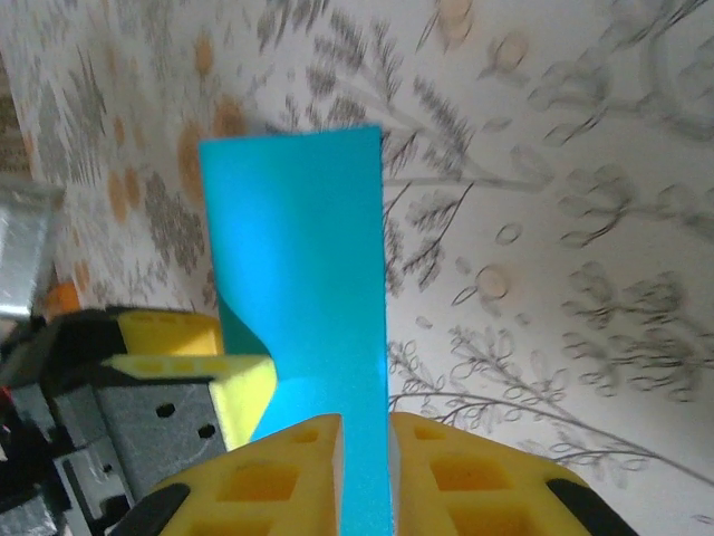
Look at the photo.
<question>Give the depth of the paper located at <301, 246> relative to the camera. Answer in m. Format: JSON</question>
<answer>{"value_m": 0.157}</answer>
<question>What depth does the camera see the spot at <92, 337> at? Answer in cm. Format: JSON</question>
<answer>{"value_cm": 18.9}</answer>
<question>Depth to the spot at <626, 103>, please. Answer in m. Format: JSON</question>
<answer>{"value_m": 0.084}</answer>
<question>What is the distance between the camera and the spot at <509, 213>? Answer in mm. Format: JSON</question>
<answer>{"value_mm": 106}</answer>
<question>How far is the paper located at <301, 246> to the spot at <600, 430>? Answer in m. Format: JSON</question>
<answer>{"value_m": 0.106}</answer>
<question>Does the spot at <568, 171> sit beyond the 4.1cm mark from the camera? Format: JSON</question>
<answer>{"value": true}</answer>
